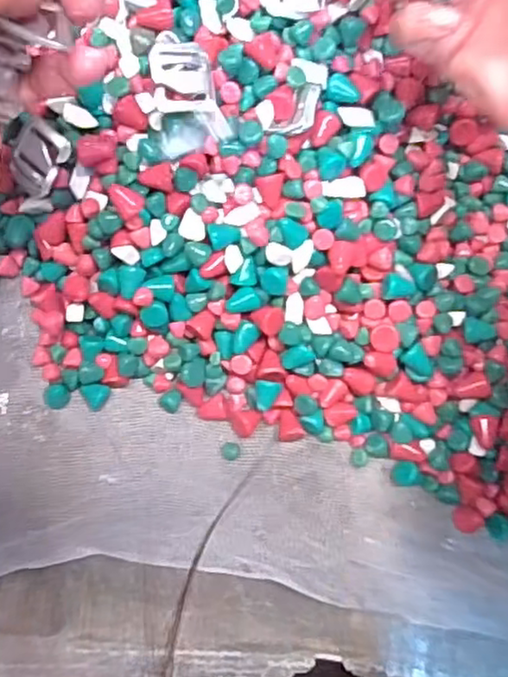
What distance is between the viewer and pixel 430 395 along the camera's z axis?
364 millimetres

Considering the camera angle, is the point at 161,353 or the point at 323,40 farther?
the point at 161,353

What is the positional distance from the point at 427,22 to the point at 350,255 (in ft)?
0.37

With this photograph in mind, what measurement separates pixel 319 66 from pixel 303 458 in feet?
0.67

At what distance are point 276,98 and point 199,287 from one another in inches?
3.92

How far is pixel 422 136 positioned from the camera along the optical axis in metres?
0.35

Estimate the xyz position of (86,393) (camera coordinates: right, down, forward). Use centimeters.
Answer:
(-9.0, 2.8, 34.9)

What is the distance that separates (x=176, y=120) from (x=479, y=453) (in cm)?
23.3

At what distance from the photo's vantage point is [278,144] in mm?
314

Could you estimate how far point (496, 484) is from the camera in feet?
1.23

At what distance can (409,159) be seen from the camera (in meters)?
0.35

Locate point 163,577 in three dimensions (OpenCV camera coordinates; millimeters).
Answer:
(-50, 125, 363)

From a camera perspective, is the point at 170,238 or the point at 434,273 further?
the point at 434,273

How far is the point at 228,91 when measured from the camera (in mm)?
308

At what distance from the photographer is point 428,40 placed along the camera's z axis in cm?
27.9

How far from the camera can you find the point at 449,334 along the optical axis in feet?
1.17

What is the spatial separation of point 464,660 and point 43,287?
29.8 centimetres

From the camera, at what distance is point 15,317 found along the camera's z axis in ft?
1.13

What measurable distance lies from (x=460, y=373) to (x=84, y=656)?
245 mm

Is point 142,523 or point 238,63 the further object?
point 142,523

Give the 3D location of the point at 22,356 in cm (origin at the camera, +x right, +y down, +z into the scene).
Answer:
(-12.4, 0.8, 34.6)
